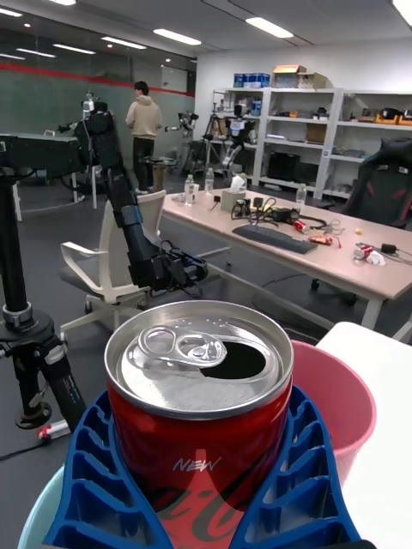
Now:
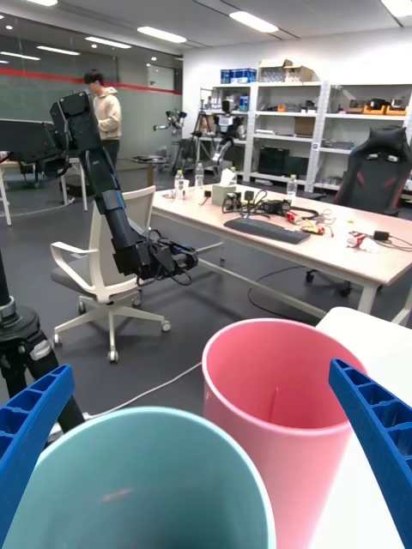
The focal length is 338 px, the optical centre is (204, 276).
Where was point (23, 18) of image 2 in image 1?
[42, 17]
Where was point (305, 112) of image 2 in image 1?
[317, 119]
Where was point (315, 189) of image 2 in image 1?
[324, 196]
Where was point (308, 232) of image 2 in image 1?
[316, 242]
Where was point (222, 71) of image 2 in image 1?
[236, 75]
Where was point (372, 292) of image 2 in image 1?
[377, 305]
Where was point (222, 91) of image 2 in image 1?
[235, 95]
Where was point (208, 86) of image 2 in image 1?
[221, 89]
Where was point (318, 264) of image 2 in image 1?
[324, 275]
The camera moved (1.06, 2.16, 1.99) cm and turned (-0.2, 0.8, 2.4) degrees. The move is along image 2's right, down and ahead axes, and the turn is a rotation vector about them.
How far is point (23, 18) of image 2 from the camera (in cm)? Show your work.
Same point in image 1: (42, 17)
Lens distortion: small
Without the rotation = (42, 17) rotated by (0.2, -0.8, -2.4) degrees = (25, 20)
Disparity in x = 25 - 23 = 2 px, too small to triangulate
Depth ≈ 565.4 cm
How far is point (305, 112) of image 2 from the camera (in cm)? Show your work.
Same point in image 1: (317, 119)
Lens distortion: small
Without the rotation = (317, 119) rotated by (0.2, -0.8, -2.4) degrees = (305, 114)
Disparity in y = 114 - 112 = 2 px, too small to triangulate
Depth ≈ 631.9 cm
